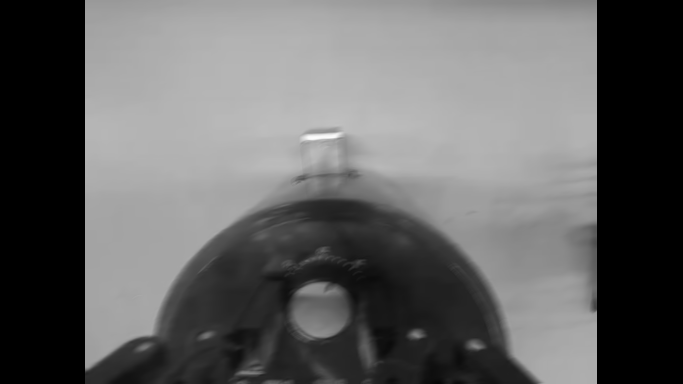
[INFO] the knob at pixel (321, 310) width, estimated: 3.1 cm
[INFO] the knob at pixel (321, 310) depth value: 15.2 cm
